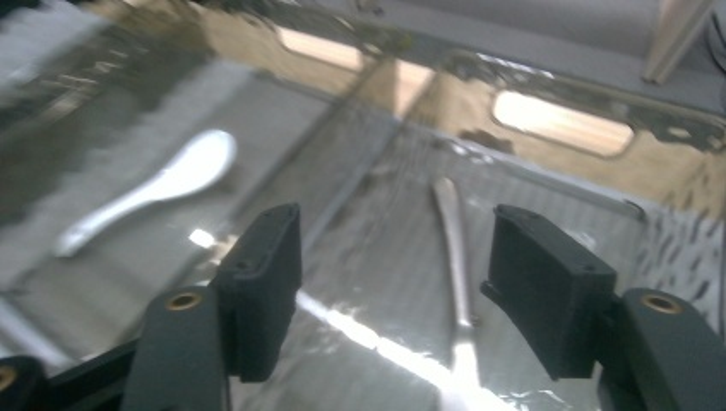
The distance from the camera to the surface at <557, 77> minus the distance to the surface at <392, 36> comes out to -4.0cm.
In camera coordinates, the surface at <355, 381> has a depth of 19.6cm.
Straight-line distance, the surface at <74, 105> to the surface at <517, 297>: 40.9cm.
